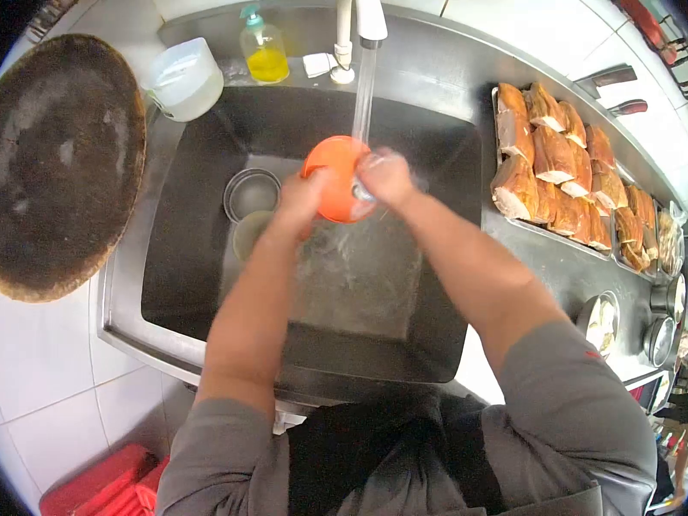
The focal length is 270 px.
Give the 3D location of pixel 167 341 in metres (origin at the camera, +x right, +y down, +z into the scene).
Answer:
(-0.321, 0.148, 0.384)

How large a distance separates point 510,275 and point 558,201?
0.924ft

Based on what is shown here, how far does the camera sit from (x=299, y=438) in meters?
0.334

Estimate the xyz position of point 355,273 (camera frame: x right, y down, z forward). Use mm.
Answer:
(32, 44, 729)

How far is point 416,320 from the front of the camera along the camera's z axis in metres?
0.714

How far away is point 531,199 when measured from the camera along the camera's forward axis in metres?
0.317

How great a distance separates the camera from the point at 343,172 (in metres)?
0.409

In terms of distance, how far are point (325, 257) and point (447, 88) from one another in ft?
1.747

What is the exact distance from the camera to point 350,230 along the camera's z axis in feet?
2.388

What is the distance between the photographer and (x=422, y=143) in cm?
56.6

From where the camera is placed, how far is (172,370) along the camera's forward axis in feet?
1.266

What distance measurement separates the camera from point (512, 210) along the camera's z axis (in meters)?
0.347

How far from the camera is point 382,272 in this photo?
28.52 inches

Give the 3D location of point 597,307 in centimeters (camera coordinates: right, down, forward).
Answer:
(51.3, 9.8, 34.2)

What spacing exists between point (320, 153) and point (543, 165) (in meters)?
0.392

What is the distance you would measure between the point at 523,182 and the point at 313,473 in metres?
0.538
